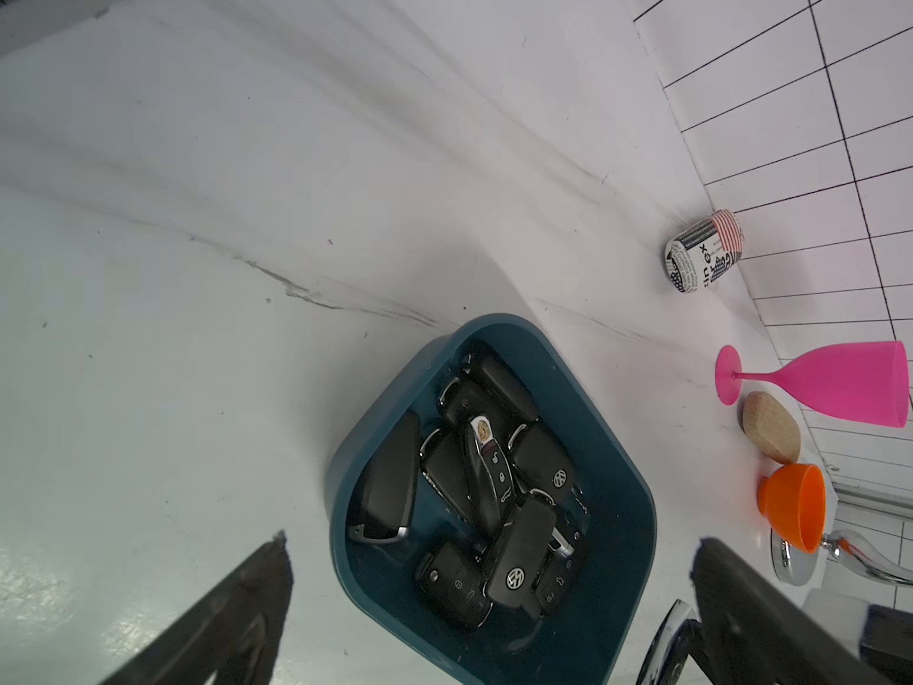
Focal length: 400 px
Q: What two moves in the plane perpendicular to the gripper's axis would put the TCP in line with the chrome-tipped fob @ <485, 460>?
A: To center the chrome-tipped fob @ <485, 460> on the tool axis, the gripper moves 2mm to the right and 98mm down.
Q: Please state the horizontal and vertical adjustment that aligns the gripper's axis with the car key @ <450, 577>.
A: To line the gripper up with the car key @ <450, 577> in its own frame, it should move 22mm to the left and 163mm down.
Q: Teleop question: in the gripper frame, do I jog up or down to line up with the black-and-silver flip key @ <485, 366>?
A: For pointing at the black-and-silver flip key @ <485, 366>, the required vertical shift in gripper coordinates is down.
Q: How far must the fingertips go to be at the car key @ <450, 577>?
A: Straight-line range from the fingertips to the car key @ <450, 577>: 194mm.
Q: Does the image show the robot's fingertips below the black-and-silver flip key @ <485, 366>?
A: Yes.
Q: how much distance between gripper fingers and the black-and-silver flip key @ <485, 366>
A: From the end effector fingertips to the black-and-silver flip key @ <485, 366> it is 175mm.
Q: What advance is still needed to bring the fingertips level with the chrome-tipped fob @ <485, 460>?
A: Measured along the approach axis, the fingertips are short of the chrome-tipped fob @ <485, 460> by 132mm.
